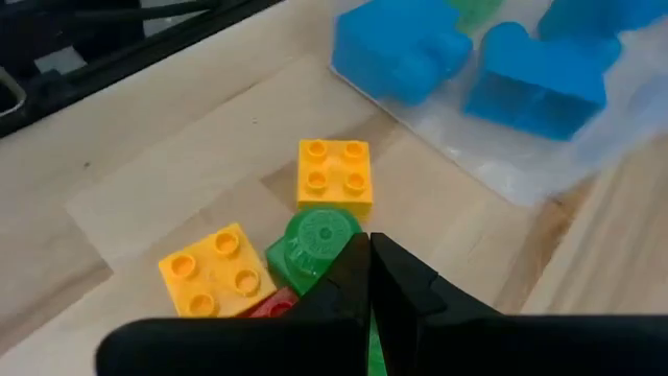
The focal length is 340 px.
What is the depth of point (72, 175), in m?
0.15
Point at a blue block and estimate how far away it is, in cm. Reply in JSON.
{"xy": [402, 51], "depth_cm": 17.2}
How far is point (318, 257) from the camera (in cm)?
11.2
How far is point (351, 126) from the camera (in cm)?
18.1
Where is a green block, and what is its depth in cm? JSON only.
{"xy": [303, 254], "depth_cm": 11.3}
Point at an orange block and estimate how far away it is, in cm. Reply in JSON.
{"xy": [214, 273], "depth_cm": 11.6}
